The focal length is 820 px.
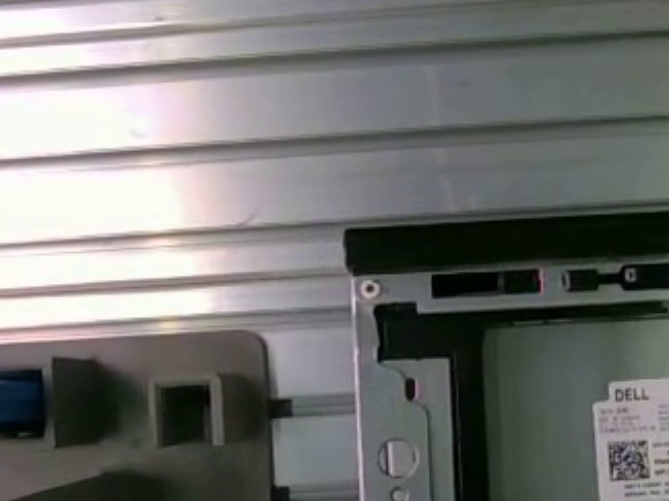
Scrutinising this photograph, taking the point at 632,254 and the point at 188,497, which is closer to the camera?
the point at 632,254

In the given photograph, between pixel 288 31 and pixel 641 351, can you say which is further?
pixel 288 31

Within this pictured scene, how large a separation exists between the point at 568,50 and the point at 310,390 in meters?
0.195

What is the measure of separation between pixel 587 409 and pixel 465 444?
3.5 centimetres

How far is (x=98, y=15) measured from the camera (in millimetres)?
407

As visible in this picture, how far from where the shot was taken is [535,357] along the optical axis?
205 millimetres

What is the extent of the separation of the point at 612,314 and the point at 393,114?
7.95 inches

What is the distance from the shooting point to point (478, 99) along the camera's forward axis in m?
0.381

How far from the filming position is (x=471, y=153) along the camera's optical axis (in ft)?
1.237

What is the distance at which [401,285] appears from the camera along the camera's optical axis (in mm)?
202

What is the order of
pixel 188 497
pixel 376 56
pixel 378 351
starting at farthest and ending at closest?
1. pixel 376 56
2. pixel 188 497
3. pixel 378 351

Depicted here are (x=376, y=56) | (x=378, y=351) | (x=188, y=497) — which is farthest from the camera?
(x=376, y=56)

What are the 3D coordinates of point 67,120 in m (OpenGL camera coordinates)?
(-0.124, 0.059, -0.401)

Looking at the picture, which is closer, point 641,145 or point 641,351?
point 641,351

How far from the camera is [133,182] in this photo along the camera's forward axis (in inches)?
15.45

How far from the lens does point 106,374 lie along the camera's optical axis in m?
0.374

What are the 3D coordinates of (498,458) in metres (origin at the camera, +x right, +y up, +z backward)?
(0.042, -0.053, -0.202)

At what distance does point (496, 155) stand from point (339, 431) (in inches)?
5.68

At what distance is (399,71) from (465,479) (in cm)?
23.9

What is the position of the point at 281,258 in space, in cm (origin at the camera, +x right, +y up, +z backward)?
(-2.4, -0.4, -37.9)

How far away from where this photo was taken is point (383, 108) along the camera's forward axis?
38.5cm

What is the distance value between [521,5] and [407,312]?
0.770 ft

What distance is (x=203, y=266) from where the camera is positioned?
38.2 cm
